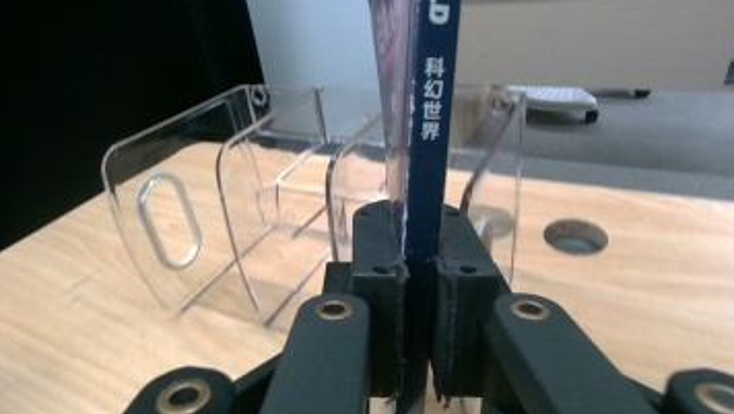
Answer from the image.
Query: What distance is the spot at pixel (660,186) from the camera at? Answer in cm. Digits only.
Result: 145
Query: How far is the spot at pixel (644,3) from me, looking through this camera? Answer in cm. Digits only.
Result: 119
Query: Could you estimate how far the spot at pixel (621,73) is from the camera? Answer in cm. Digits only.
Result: 131
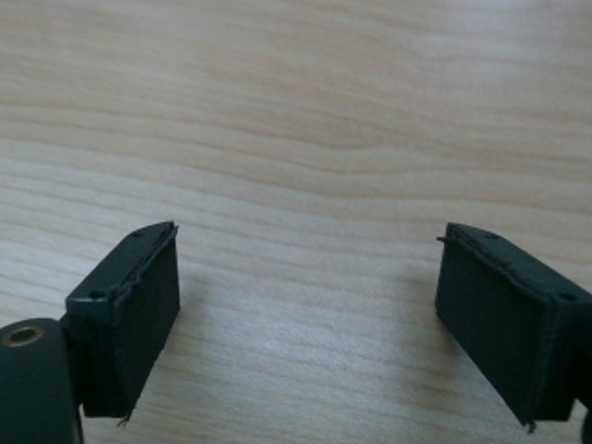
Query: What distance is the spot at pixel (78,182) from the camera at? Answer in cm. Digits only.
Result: 12
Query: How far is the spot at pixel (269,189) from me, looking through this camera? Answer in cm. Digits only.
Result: 13
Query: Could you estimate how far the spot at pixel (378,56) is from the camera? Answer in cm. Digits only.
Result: 16
